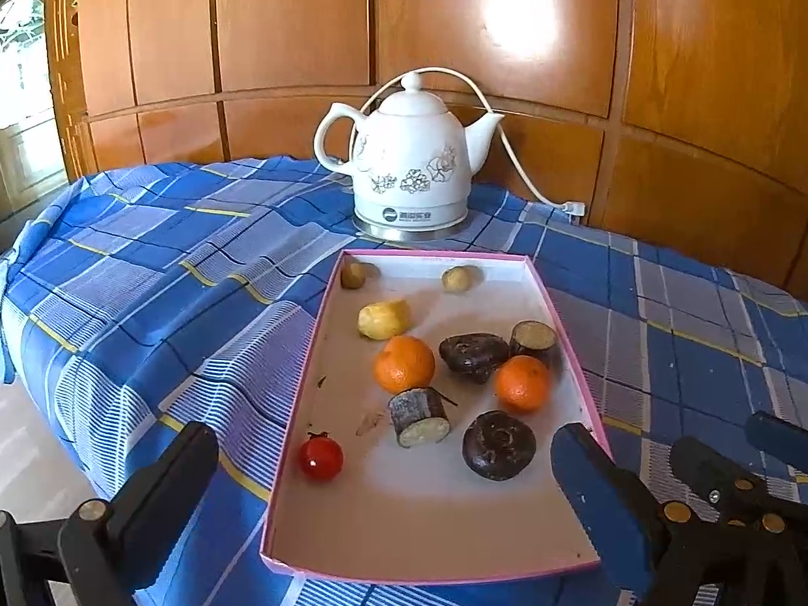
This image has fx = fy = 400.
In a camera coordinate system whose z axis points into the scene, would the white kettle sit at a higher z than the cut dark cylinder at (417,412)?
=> yes
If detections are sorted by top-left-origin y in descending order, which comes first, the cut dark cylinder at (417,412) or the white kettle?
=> the cut dark cylinder
